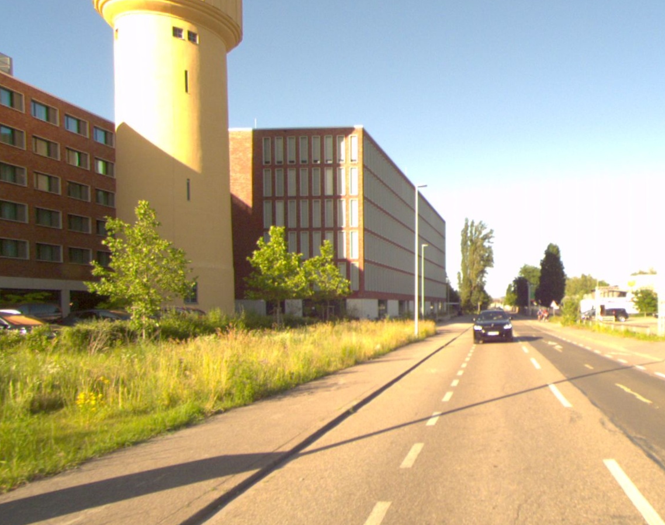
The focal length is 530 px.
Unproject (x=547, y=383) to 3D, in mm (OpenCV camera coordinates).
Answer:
(4535, 2549, 10462)

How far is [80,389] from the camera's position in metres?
10.2

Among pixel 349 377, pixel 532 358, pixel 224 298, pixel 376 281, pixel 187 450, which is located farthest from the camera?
pixel 376 281

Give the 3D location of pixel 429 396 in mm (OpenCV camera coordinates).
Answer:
(1978, 2709, 10598)

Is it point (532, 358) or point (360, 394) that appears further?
point (532, 358)

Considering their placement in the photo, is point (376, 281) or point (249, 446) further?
point (376, 281)

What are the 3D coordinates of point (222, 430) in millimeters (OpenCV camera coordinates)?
(-1449, 2421, 8221)

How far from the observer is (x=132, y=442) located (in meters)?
7.40

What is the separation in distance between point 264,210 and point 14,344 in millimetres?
45116

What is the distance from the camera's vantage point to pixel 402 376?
13.9 metres

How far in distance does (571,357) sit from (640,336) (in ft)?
38.1

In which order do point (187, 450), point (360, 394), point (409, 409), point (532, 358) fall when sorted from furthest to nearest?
point (532, 358)
point (360, 394)
point (409, 409)
point (187, 450)

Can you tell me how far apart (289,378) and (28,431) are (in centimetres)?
467

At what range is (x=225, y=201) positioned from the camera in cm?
5230

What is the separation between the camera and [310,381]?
12.8m

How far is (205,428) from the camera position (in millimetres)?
8328

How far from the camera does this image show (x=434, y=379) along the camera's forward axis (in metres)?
13.3

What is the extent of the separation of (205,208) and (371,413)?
4309cm

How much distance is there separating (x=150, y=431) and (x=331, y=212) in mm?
53500

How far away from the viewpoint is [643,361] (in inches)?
571

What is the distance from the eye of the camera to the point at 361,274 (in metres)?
58.9

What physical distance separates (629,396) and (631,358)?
857cm

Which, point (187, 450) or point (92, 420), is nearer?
point (187, 450)
